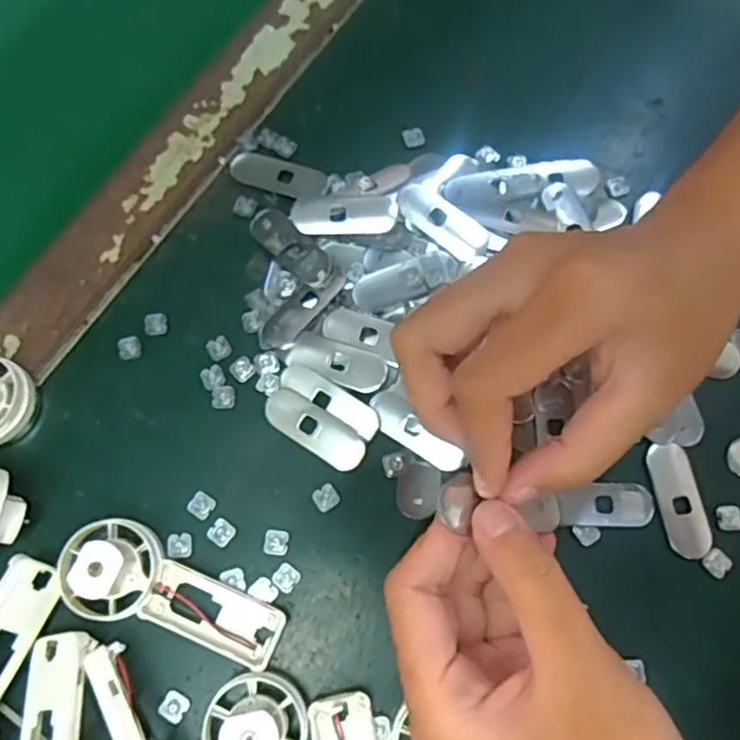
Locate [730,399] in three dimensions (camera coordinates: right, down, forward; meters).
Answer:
(0.167, 0.014, 0.310)

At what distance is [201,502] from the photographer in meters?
0.293

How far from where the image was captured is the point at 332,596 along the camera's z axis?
0.935 feet

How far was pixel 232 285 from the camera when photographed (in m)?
0.322

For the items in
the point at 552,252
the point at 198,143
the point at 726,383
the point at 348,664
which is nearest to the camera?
the point at 552,252

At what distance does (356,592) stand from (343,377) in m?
0.094

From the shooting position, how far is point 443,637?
8.00 inches

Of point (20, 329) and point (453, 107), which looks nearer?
point (20, 329)

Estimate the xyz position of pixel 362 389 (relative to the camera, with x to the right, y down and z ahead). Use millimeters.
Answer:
(-3, 9, 303)

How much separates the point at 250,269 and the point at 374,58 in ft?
0.453

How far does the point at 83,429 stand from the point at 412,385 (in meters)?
0.168

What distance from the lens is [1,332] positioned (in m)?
0.318

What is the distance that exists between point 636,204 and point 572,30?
0.349 ft

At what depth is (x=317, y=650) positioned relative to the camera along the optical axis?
0.279 m

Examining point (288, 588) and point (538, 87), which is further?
point (538, 87)

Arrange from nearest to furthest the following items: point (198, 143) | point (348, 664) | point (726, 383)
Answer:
point (348, 664) → point (726, 383) → point (198, 143)

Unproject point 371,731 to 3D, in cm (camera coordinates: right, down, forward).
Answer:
(0.1, 14.4, 26.7)

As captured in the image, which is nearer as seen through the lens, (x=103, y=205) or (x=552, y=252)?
(x=552, y=252)

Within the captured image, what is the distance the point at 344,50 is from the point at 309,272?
135 mm

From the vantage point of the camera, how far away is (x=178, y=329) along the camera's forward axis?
0.315 m

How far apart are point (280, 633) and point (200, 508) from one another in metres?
0.063

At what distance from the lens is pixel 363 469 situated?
0.299 meters

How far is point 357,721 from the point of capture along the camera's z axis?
0.267 meters
